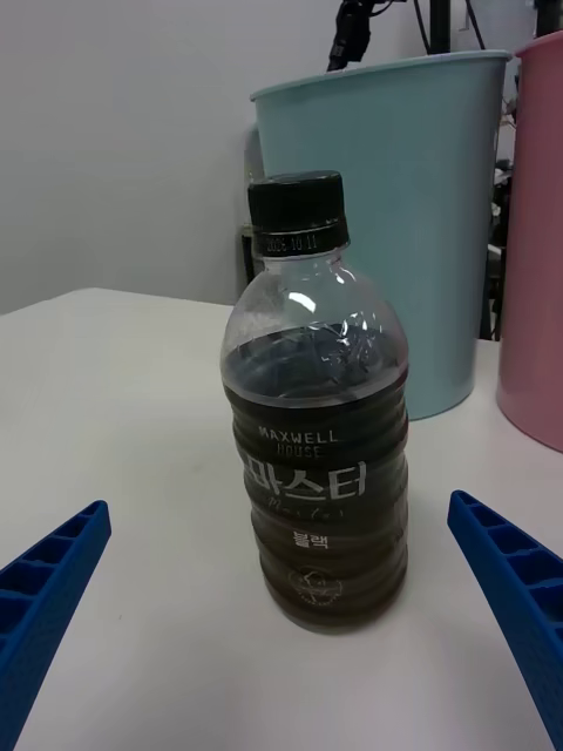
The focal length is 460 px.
In reality, the bottle is 6.3 cm wide.
The distance between the lens and the bottle is 15.1 cm.
